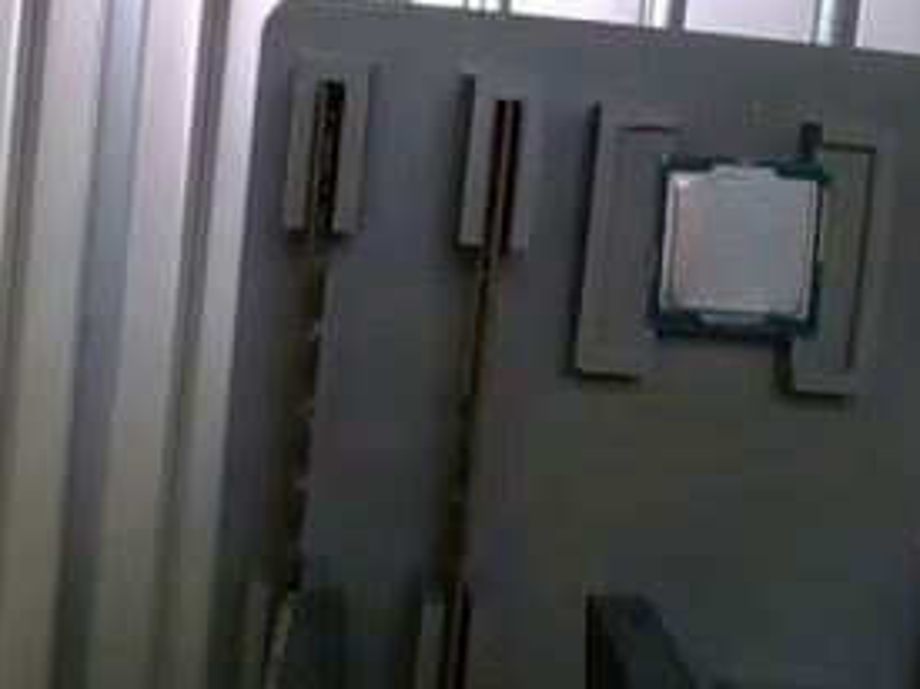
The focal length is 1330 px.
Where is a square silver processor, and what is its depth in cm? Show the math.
Location: (744, 222)
Edge pixels: (736, 329), (743, 165)
Apparent span = √((743 − 736)² + (329 − 165)²) = 164 px
Actual span ≈ 3.4 cm
Depth = focal length × actual span / apparent span = 1330 × 3.4 / 164 = 27.6 cm
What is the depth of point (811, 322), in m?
0.278
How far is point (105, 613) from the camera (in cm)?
29.4
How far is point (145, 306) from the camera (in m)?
0.290
